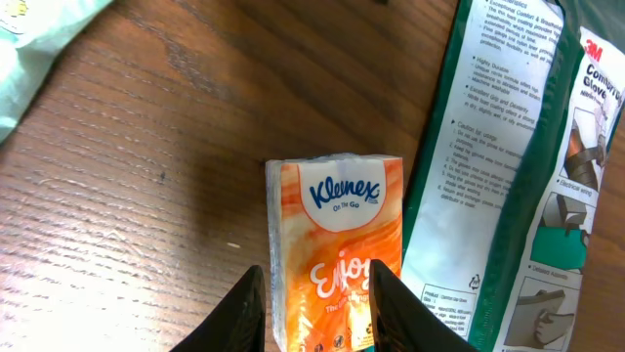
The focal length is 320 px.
For a straight-on approach to the packet at (335, 194), shift the end effector 0.009 m right and 0.019 m up.
Along where the gripper points, the separation between its tips and the packet at (335, 194) is 0.026 m.
